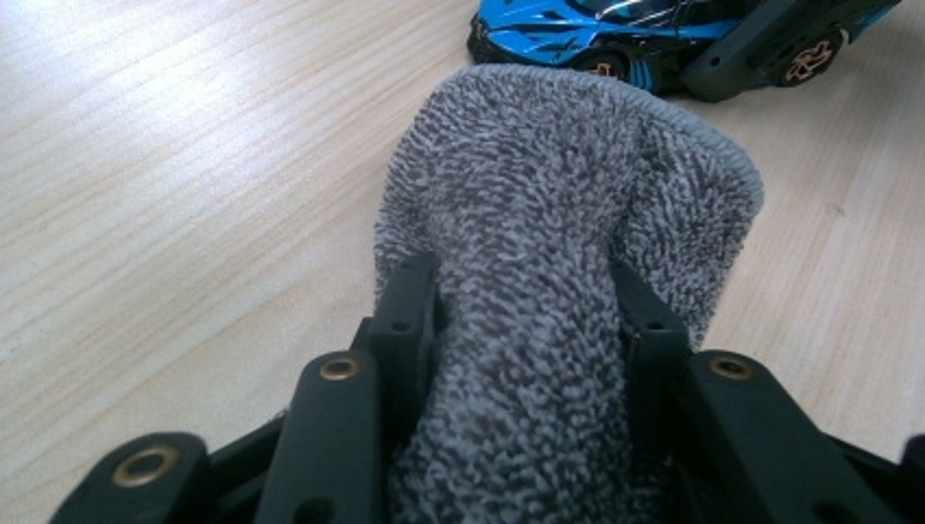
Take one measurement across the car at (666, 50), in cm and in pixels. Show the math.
Real size ≈ 13.9 cm
Opposite edges: (470, 50), (838, 50)
Size in pixels = 838 - 470 = 368 px
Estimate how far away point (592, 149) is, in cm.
9.1
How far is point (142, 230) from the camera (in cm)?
12.7
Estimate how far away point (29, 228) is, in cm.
12.4
